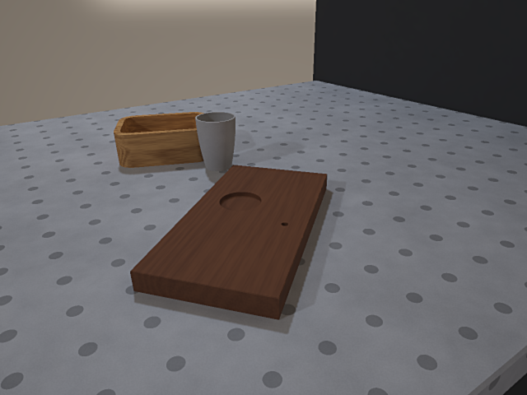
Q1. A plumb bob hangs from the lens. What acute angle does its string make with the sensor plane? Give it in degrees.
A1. 26

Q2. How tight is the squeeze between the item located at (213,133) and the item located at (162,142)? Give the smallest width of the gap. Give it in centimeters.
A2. 0.5

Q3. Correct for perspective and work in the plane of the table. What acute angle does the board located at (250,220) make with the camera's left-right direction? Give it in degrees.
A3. 74

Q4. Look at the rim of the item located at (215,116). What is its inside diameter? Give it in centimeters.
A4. 4.3

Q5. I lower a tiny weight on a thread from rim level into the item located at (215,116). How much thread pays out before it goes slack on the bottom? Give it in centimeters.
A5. 5.9

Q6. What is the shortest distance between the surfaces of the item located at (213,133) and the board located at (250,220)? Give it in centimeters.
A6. 2.5

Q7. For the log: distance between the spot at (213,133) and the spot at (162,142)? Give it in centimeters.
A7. 7.4

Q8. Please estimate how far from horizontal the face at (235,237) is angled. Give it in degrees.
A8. 0

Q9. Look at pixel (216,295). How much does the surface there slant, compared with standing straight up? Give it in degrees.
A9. 0

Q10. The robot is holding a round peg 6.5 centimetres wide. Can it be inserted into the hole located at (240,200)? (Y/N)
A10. N

